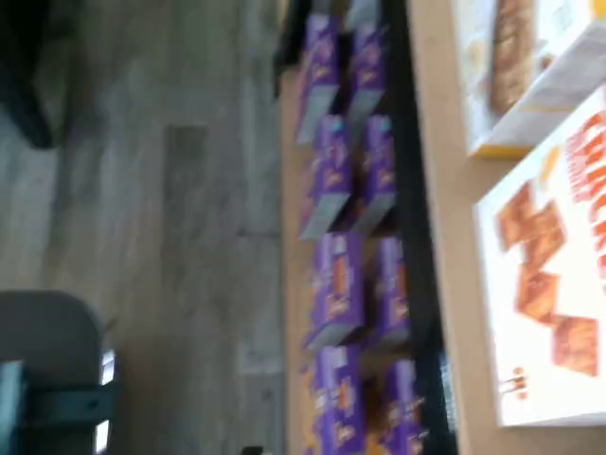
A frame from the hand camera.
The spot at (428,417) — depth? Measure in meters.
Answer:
~0.376 meters.
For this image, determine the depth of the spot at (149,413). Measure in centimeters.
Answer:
~98.0 centimeters.
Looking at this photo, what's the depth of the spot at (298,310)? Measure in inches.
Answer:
~40.3 inches.
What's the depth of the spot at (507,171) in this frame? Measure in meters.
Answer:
~0.398 meters.
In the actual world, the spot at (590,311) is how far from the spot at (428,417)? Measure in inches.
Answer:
~6.0 inches.
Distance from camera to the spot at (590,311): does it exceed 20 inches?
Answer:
No.
